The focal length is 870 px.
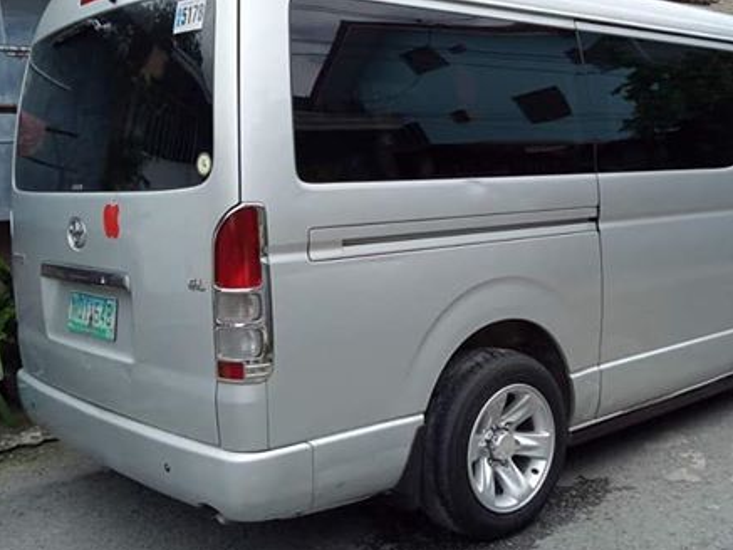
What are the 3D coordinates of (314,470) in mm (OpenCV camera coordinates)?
(-157, 606, 2779)

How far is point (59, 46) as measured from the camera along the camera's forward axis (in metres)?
3.46

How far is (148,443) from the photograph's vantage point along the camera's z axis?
9.66 feet

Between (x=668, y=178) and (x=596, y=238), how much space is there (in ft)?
1.93

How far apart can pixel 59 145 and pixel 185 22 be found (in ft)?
2.93

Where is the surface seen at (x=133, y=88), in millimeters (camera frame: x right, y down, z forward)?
(-782, -634, 3016)

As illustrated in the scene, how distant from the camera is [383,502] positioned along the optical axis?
3.54 m

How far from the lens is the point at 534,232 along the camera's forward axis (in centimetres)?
332

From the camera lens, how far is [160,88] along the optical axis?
2899 millimetres

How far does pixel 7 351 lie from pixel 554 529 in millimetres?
3150

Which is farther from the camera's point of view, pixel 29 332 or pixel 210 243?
pixel 29 332

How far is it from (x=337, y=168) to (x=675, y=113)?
1.95 meters

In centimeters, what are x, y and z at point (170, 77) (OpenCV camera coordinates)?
(-63, -64, 286)

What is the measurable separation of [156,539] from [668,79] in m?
2.96

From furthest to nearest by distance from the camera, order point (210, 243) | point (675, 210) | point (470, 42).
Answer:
point (675, 210) > point (470, 42) > point (210, 243)

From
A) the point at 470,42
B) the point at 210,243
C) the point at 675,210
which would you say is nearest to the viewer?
the point at 210,243

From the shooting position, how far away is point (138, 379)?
118 inches

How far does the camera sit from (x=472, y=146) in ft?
10.3

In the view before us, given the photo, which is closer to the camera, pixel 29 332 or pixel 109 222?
pixel 109 222

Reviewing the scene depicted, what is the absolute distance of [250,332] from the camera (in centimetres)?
265

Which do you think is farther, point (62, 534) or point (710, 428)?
point (710, 428)

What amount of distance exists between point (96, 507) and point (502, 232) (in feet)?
7.01

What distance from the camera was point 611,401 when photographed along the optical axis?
12.3ft
